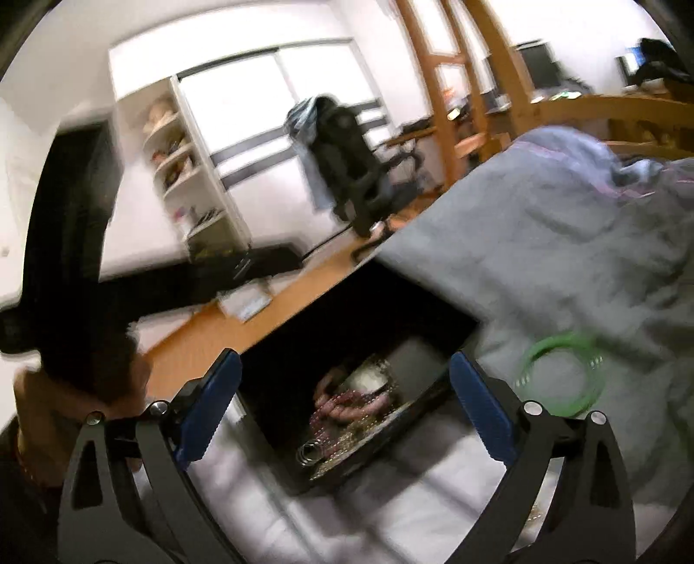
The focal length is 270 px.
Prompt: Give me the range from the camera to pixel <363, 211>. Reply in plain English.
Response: 1.4 meters.

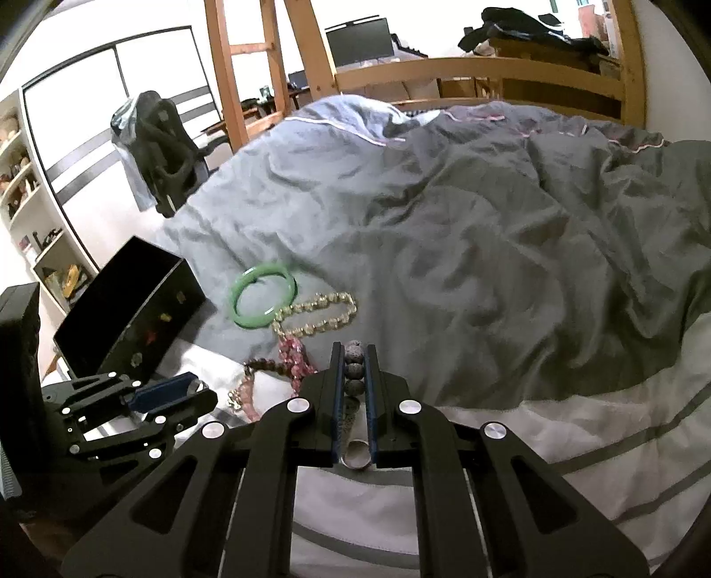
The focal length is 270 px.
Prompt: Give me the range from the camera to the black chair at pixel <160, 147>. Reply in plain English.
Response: 1.0 meters.

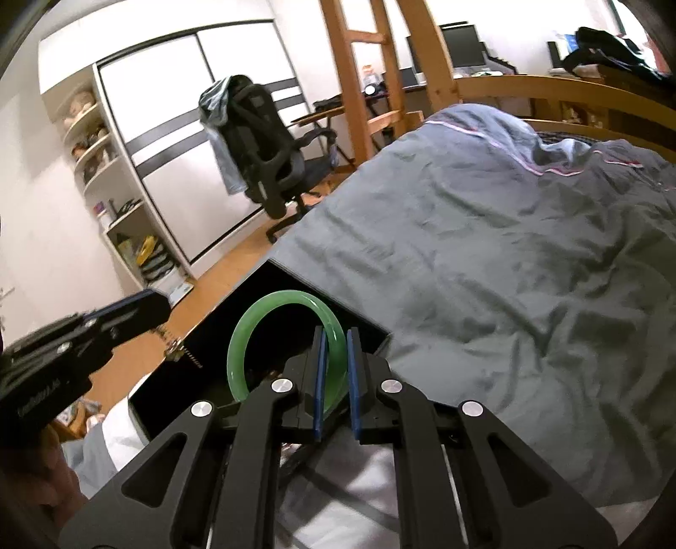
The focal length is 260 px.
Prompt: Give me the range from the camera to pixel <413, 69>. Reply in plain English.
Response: 1.4 meters.

